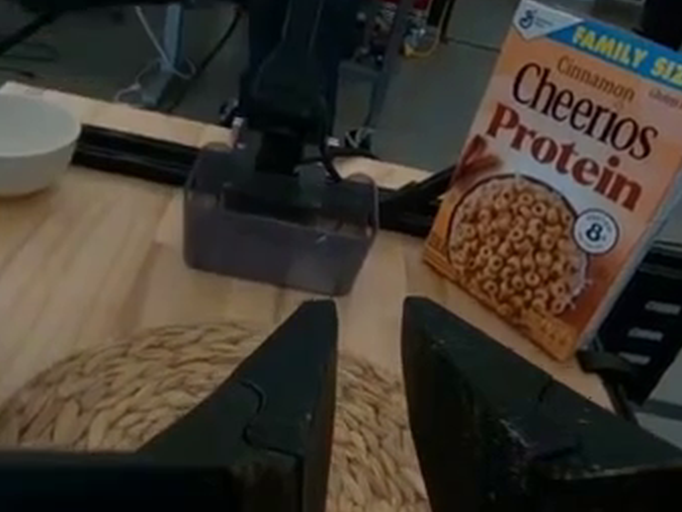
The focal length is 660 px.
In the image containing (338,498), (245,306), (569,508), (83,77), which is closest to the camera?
(569,508)

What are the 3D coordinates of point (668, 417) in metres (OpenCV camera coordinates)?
(0.986, 0.486, 2.030)

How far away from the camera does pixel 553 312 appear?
67.3cm

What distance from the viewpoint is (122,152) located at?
800mm

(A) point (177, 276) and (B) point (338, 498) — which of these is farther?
(A) point (177, 276)

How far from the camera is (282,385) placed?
7.4 cm

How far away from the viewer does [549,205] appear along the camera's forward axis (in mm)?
650

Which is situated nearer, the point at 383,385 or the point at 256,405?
the point at 256,405

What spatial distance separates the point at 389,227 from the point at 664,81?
36.1 cm

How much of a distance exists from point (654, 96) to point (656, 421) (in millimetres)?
1709

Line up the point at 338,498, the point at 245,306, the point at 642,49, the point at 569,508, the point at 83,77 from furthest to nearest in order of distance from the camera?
the point at 83,77 → the point at 245,306 → the point at 642,49 → the point at 338,498 → the point at 569,508

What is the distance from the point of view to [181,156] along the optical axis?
2.703 feet

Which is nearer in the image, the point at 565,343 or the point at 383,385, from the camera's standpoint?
the point at 383,385

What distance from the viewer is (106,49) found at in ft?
10.810

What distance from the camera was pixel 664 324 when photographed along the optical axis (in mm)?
882

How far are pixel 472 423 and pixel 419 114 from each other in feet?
11.335

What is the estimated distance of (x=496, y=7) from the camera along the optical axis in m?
5.335

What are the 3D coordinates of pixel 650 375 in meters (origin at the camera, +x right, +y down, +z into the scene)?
(0.423, 0.163, 0.920)

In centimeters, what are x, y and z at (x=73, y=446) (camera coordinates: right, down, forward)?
(-18.8, 13.3, 46.0)

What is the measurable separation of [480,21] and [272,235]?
16.051 feet

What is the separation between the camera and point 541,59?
2.043 feet

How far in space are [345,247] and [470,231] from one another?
14.9cm

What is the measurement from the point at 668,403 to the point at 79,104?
1.939 m
